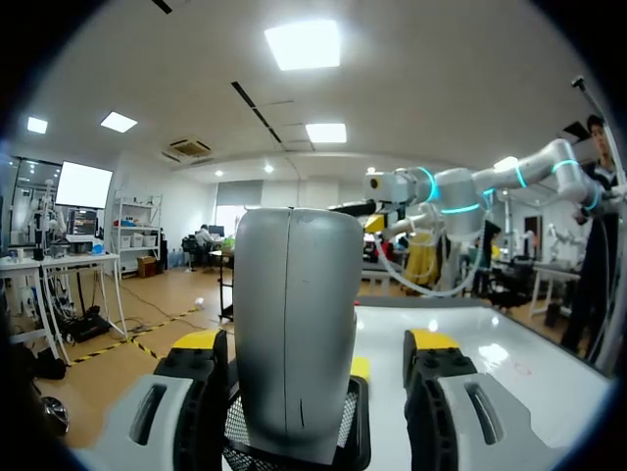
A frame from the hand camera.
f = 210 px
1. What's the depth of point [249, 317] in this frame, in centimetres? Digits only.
6.7
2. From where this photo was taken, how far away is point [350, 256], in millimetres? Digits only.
69
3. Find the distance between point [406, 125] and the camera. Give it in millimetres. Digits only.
2492
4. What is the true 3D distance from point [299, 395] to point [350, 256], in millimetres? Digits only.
56
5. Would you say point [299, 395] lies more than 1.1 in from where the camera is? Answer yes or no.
Yes
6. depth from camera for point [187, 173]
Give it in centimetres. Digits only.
437.3
